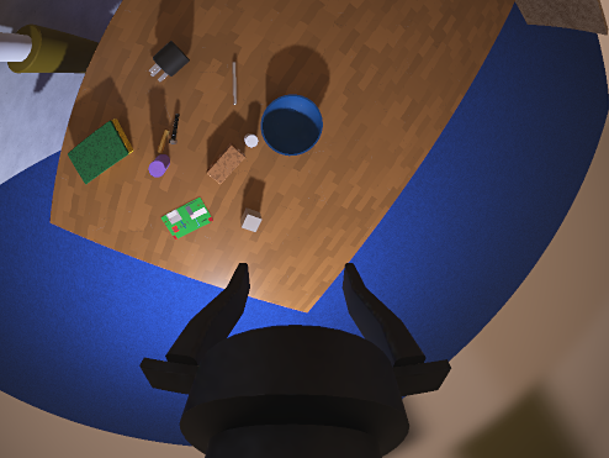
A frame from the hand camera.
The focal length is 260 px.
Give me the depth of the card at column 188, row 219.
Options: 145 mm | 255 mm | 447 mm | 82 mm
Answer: 447 mm
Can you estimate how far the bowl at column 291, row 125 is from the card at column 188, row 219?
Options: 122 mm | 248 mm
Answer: 248 mm
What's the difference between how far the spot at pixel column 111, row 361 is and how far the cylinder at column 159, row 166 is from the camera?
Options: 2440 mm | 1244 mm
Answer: 1244 mm
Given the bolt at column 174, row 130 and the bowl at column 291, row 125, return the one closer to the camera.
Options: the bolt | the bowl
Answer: the bolt
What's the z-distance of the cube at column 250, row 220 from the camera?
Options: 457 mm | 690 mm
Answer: 457 mm
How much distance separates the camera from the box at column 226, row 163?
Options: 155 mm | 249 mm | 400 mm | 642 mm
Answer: 400 mm
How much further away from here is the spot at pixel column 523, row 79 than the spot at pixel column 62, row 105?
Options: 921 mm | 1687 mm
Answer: 921 mm
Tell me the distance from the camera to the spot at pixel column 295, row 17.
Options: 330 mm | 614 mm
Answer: 330 mm
